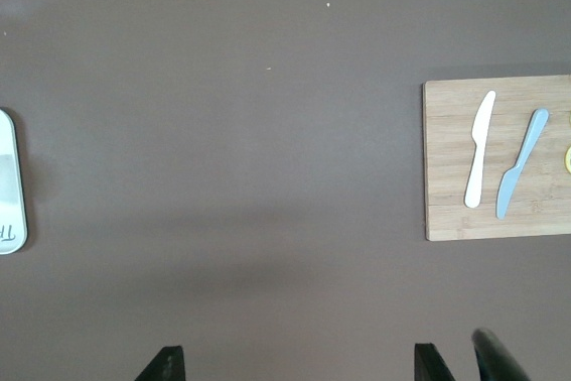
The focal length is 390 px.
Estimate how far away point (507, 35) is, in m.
0.570
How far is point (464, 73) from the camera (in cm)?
57.5
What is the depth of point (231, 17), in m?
0.562
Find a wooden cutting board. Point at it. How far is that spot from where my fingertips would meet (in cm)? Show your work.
Where the fingertips would meet: at (299, 350), depth ≈ 16.4 cm
Wooden cutting board: at (551, 202), depth ≈ 58.1 cm
Forward = object depth − fingertip depth = 58.1 − 16.4 = 41.7 cm
Right of the fingertips ≈ 35.1 cm
Down from the fingertips ≈ -6.9 cm
Distance = √(forward² + right² + down²) = √(41.7² + 35.1² + (-6.9)²) = 54.9 cm
